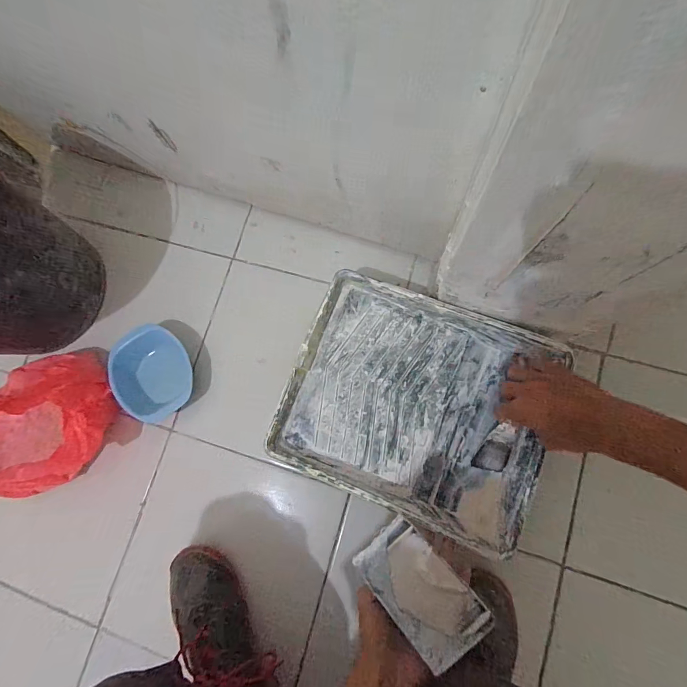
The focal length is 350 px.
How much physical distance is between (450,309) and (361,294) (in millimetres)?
131

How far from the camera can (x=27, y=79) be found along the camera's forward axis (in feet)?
2.082

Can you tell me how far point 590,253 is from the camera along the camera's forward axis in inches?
10.98

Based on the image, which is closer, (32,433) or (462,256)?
(462,256)

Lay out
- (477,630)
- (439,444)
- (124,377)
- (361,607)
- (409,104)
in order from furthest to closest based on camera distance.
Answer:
(124,377)
(439,444)
(409,104)
(361,607)
(477,630)

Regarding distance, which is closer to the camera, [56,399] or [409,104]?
[409,104]

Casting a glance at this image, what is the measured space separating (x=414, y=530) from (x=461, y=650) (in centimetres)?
11.3

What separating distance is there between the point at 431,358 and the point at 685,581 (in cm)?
46.6

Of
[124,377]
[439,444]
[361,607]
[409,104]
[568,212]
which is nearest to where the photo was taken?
[568,212]

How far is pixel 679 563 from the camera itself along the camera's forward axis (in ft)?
1.633

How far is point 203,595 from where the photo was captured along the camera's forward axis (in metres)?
0.474

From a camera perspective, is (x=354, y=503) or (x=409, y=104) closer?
(x=409, y=104)

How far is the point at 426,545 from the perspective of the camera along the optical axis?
34.8 cm

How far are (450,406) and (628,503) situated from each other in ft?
1.142

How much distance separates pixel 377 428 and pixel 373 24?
464 mm

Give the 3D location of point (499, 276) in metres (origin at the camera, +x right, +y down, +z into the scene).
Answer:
(0.163, -0.070, 0.367)

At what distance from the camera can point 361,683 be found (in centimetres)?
33.7

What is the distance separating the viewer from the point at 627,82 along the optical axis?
15.2cm

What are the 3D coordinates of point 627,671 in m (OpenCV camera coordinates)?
(0.401, 0.463, 0.497)

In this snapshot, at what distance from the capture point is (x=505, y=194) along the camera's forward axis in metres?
0.241

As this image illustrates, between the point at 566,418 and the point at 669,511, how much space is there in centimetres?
31.6

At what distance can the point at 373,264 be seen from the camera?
0.587 metres

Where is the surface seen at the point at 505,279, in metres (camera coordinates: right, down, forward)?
(0.169, -0.067, 0.368)
